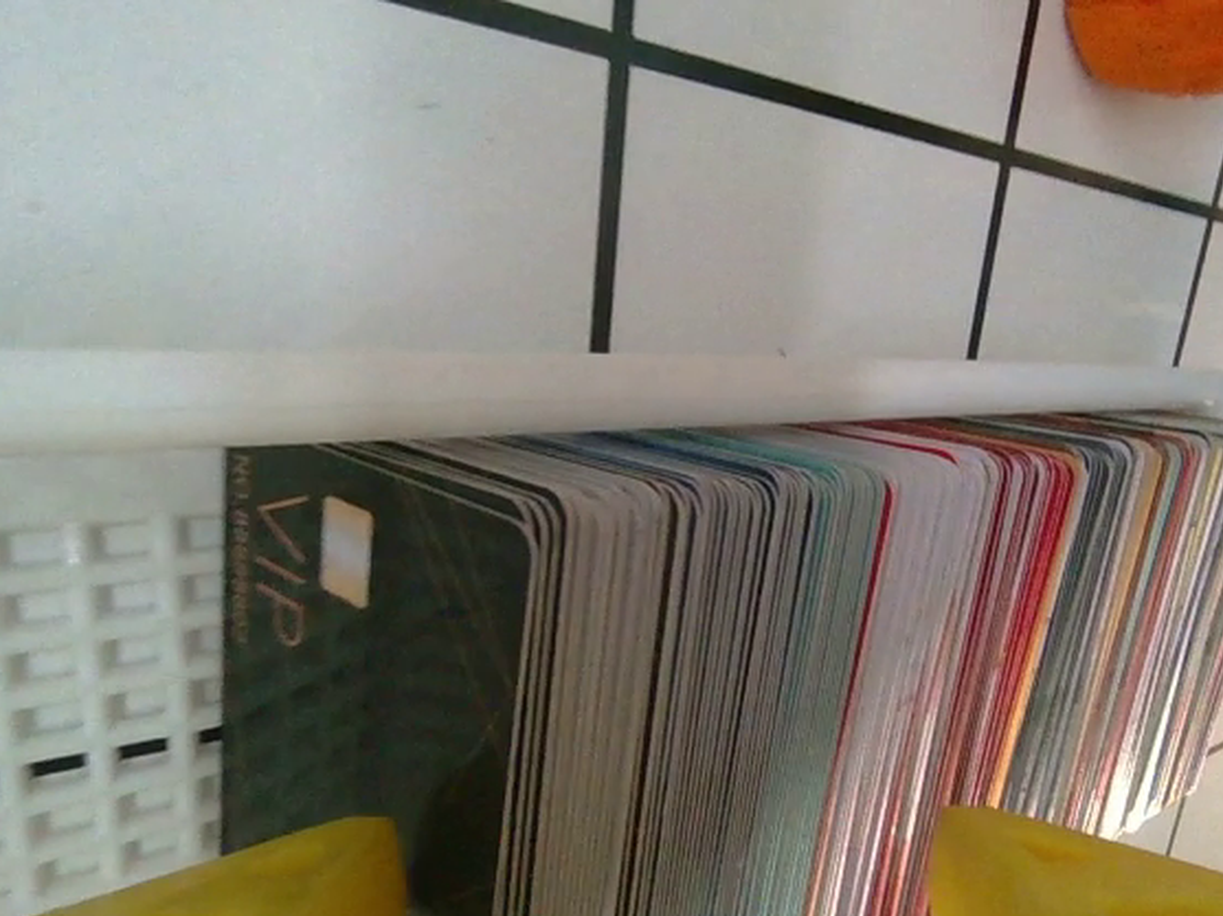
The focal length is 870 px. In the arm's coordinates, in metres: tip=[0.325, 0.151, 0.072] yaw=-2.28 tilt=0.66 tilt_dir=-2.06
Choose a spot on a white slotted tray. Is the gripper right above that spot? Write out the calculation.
White slotted tray: pixel (75, 638)
Going straight down, the gripper lands at: (645, 842)
Offset right in the picture ≈ -0.046 m
Offset up in the picture ≈ 0.017 m
Picture right, in the arm's axes = (cos(yaw), sin(yaw)) = (cos(-2.28), sin(-2.28)) = (-0.651, -0.759)
Picture up, in the arm's axes = (-sin(yaw), cos(yaw)) = (0.759, -0.651)
Move = offset right · picture right + offset up · picture up = -0.046 · (-0.651, -0.759) + 0.017 · (0.759, -0.651) = (0.043, 0.024) m
Goal = tip + move = (0.325, 0.151) + (0.043, 0.024) = (0.368, 0.175) m
Distance to move = √(0.043² + 0.024²) = 0.049 m
Lined up (within 0.02 m)? 0.049 ≥ 0.02, so no
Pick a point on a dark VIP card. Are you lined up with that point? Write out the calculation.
Dark VIP card: pixel (361, 660)
Going straight down, the gripper lands at: (645, 842)
Offset right in the picture ≈ -0.022 m
Offset up in the picture ≈ 0.021 m
Picture right, in the arm's axes = (cos(yaw), sin(yaw)) = (cos(-2.28), sin(-2.28)) = (-0.651, -0.759)
Picture up, in the arm's axes = (-sin(yaw), cos(yaw)) = (0.759, -0.651)
Move = offset right · picture right + offset up · picture up = -0.022 · (-0.651, -0.759) + 0.021 · (0.759, -0.651) = (0.030, 0.003) m
Goal = tip + move = (0.325, 0.151) + (0.030, 0.003) = (0.355, 0.154) m
Distance to move = √(0.030² + 0.003²) = 0.030 m
Lined up (within 0.02 m)? 0.030 ≥ 0.02, so no
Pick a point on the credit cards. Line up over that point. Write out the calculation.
Credit cards: pixel (820, 701)
Going straight down, the gripper lands at: (645, 842)
Offset right in the picture ≈ 0.027 m
Offset up in the picture ≈ 0.007 m
Picture right, in the arm's axes = (cos(yaw), sin(yaw)) = (cos(-2.28), sin(-2.28)) = (-0.651, -0.759)
Picture up, in the arm's axes = (-sin(yaw), cos(yaw)) = (0.759, -0.651)
Move = offset right · picture right + offset up · picture up = 0.027 · (-0.651, -0.759) + 0.007 · (0.759, -0.651) = (-0.012, -0.025) m
Goal = tip + move = (0.325, 0.151) + (-0.012, -0.025) = (0.313, 0.126) m
Distance to move = √((-0.012)² + (-0.025)²) = 0.028 m
Already lined up (within 0.02 m)? 0.028 ≥ 0.02, so no
